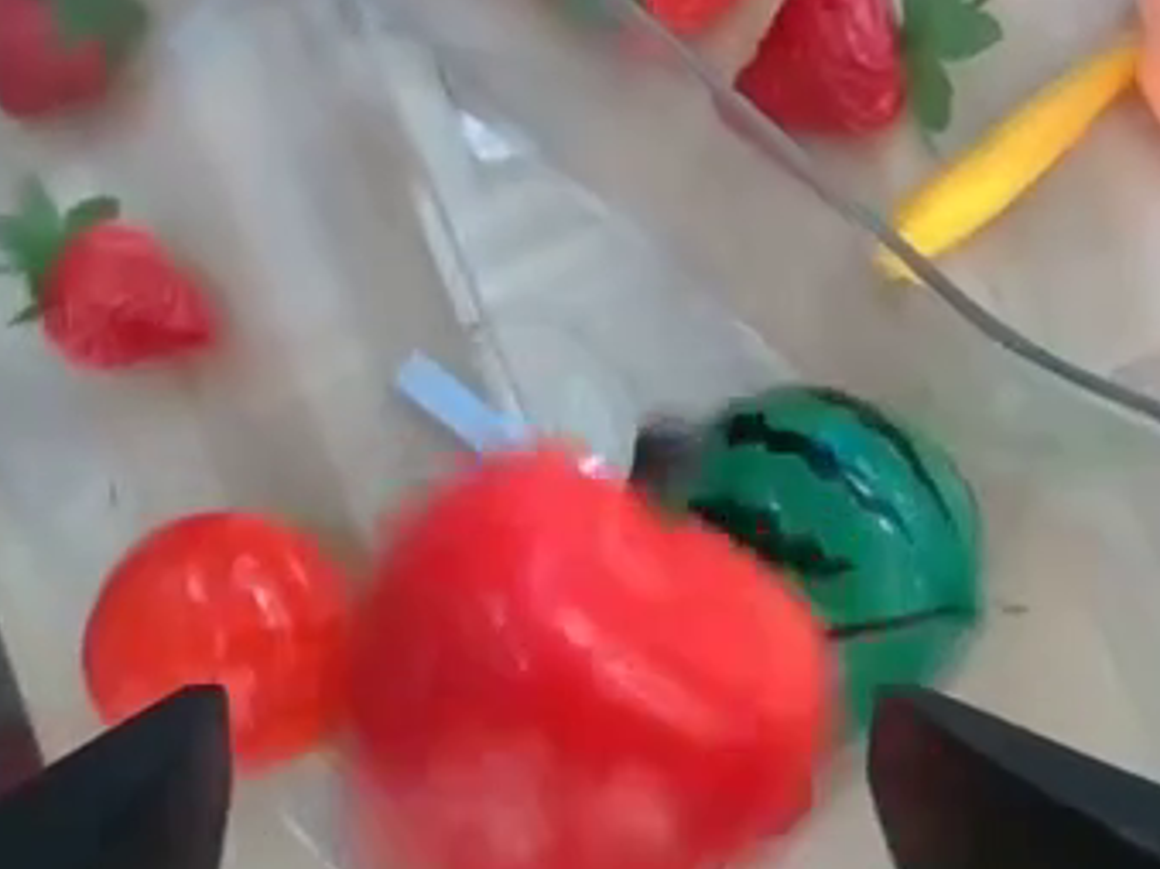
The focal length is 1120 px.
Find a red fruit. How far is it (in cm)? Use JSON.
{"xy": [819, 80], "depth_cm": 21.1}
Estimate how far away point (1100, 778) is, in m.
0.08
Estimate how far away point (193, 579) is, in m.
0.22
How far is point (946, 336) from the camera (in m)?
0.23
